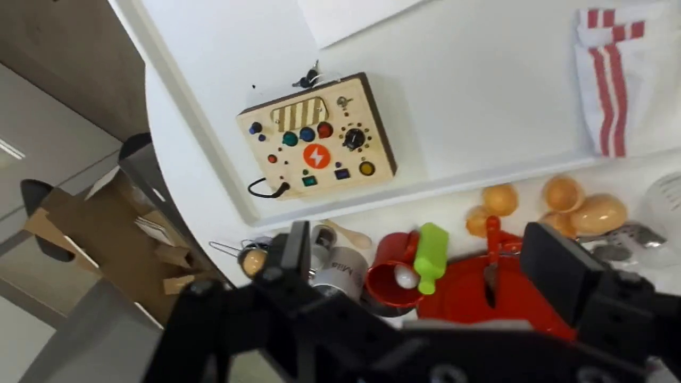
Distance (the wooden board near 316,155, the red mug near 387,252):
17.9 centimeters
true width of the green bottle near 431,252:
4.5 centimeters
